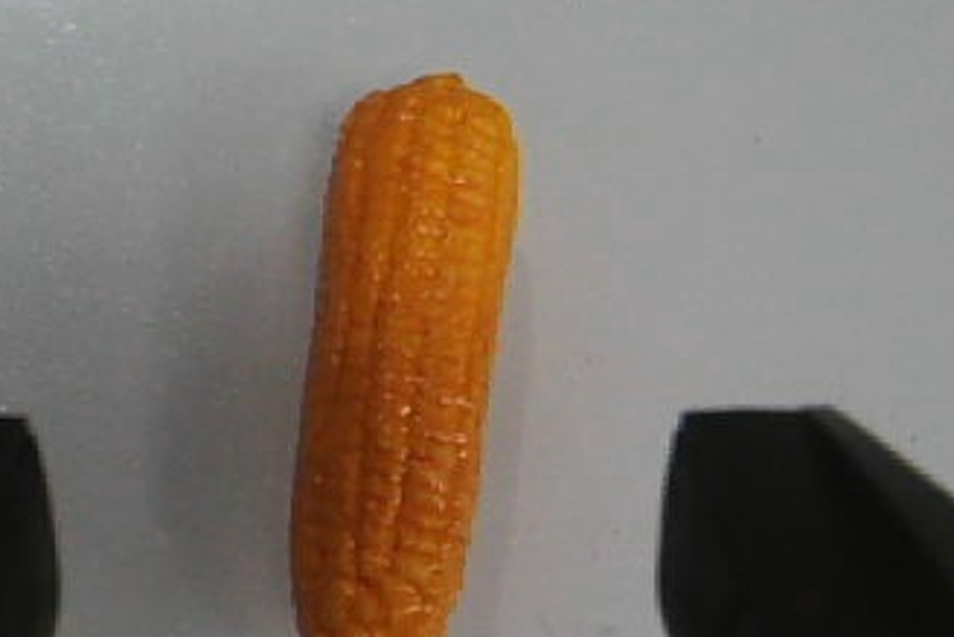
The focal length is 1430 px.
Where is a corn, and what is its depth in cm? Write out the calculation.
Position in the image: (426, 173)
Edges: (309, 380), (485, 400)
Span in pixels = sqrt((485 - 309)^2 + (400 - 380)^2) = 177 px
True span ≈ 3.8 cm
Distance = focal length * true span / span in pixels = 1430 * 3.8 / 177 = 30.7 cm
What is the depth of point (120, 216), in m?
0.353
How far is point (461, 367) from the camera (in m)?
0.302
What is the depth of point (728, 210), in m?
0.365
